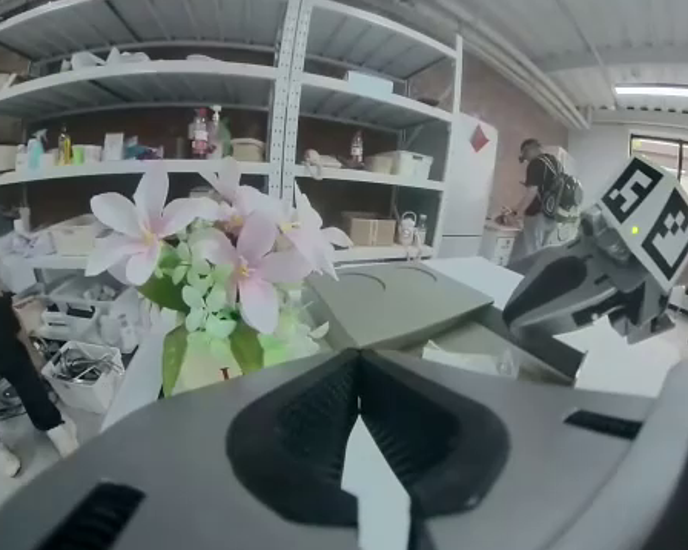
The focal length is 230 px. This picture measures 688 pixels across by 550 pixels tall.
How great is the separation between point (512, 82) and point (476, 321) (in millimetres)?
3430

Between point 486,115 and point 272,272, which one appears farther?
point 486,115

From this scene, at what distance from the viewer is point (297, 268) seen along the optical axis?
0.132 meters

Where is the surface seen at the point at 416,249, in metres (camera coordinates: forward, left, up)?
(1.395, -0.455, 0.152)

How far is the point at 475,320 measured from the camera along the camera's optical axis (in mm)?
336

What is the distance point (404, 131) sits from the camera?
158.6 cm

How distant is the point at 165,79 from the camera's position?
0.659 metres

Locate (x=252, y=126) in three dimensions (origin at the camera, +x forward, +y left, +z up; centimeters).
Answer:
(127.7, 61.6, 96.1)

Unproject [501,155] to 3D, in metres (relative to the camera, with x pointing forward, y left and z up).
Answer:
(2.232, -1.923, 1.389)

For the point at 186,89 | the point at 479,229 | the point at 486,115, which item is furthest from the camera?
the point at 486,115

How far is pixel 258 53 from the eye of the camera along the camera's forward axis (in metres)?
1.069

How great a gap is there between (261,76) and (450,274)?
1.035m

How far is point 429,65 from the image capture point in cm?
113.5

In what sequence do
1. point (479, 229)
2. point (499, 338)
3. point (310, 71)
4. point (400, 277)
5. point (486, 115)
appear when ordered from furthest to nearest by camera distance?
point (486, 115) → point (479, 229) → point (310, 71) → point (400, 277) → point (499, 338)

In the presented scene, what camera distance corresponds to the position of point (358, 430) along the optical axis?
0.611ft

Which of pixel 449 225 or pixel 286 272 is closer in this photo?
pixel 286 272

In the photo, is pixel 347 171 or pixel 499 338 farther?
pixel 347 171

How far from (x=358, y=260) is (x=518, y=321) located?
1076mm

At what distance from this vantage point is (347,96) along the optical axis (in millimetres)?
929

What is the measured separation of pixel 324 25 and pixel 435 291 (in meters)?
1.462

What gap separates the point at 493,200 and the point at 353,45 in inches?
92.98

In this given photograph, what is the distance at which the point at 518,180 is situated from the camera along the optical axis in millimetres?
2510

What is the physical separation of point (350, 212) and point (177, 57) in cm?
159.6
